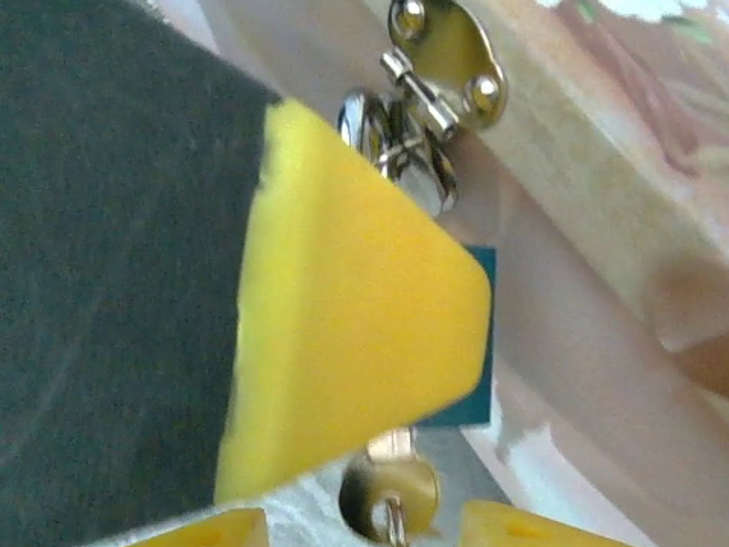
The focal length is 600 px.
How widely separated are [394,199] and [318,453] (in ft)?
0.08

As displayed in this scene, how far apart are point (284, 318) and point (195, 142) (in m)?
0.02

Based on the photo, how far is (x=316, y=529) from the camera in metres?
0.18

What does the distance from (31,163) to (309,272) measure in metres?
0.02

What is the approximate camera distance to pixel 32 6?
46 mm

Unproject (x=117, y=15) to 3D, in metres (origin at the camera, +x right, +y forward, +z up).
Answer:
(-0.019, 0.047, 0.020)

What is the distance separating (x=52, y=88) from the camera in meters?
0.04

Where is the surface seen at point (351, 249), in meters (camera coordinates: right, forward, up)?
(-0.001, 0.053, 0.002)

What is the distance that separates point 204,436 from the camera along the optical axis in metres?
0.05

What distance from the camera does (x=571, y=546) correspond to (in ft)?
0.24

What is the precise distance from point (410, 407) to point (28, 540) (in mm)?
37

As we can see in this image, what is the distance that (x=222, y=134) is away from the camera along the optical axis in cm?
4.8

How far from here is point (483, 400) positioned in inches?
3.13

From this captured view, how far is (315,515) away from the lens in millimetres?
177

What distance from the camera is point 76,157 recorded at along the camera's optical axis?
4.5cm

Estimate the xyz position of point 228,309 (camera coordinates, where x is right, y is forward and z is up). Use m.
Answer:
(-0.011, 0.047, -0.003)

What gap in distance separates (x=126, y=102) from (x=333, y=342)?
0.03 meters
